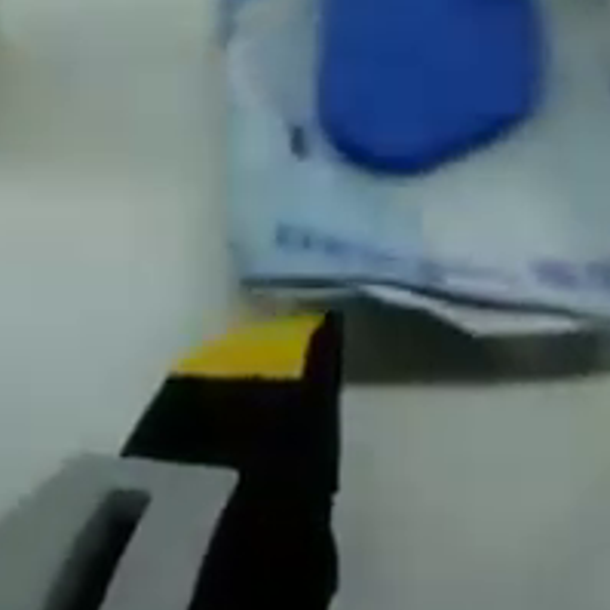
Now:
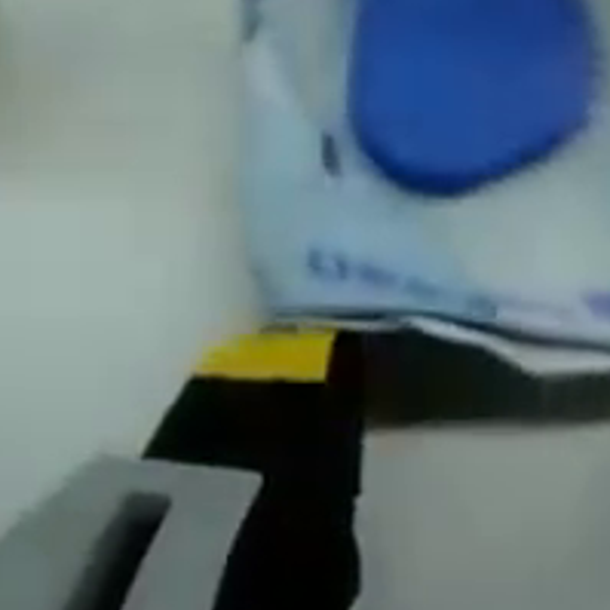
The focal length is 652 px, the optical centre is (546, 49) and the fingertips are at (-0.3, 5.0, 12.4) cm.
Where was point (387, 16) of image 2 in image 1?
[350, 19]
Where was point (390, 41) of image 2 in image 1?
[353, 40]
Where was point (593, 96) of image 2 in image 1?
[541, 83]
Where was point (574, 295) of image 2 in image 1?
[522, 264]
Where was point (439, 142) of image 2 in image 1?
[399, 128]
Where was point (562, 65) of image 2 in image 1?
[514, 56]
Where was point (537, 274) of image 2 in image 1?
[488, 245]
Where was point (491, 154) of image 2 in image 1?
[447, 138]
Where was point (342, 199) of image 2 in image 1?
[309, 180]
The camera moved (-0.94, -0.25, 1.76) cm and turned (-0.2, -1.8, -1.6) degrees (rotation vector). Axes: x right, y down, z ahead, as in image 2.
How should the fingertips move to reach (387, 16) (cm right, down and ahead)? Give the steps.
Match in image 1: (350, 19)
Lens distortion: too large to triangulate
Estimated depth ≈ 18.0 cm
Right of the camera = (x - centre x) × depth / focal length = (387 - 546) × 18.0 / 652 = -4.4 cm
Down from the camera = (y - centre y) × depth / focal length = (16 - 49) × 18.0 / 652 = -0.9 cm
Offset = (right, down, depth) - fingertips = (-4.4, -0.9, 18.0) - (-0.3, 5.0, 12.4) = (-4.1, -5.9, 5.6) cm
Between the fingers? no
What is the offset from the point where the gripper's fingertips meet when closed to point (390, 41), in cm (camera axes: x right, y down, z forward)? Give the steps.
Match in image 1: (353, 40)
Lens distortion: too large to triangulate
Estimated depth ≈ 17.4 cm
Right of the camera = (x - centre x) × depth / focal length = (390 - 546) × 17.4 / 652 = -4.2 cm
Down from the camera = (y - centre y) × depth / focal length = (41 - 49) × 17.4 / 652 = -0.2 cm
Offset = (right, down, depth) - fingertips = (-4.2, -0.2, 17.4) - (-0.3, 5.0, 12.4) = (-3.9, -5.2, 5.0) cm
Between the fingers? no
